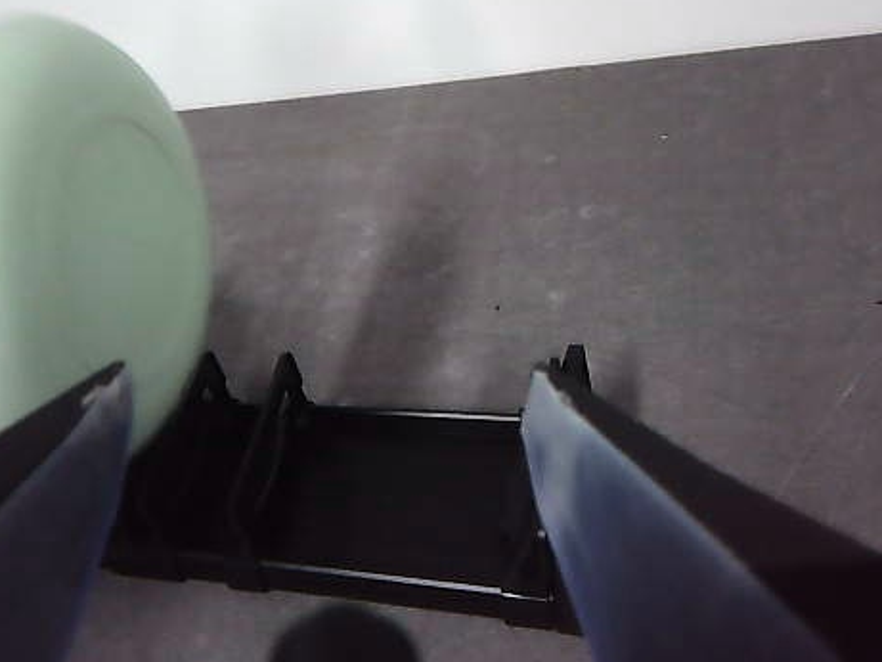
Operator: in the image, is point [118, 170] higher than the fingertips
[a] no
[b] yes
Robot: b
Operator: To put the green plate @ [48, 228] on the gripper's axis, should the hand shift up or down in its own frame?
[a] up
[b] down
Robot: b
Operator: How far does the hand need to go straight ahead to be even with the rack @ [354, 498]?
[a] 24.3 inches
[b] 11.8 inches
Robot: b
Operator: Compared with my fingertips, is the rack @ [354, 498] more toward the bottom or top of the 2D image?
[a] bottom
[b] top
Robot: a
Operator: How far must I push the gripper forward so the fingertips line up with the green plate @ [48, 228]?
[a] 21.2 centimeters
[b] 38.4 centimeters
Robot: a
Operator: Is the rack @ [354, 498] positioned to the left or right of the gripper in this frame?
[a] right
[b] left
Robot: a
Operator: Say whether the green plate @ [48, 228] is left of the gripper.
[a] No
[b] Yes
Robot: b
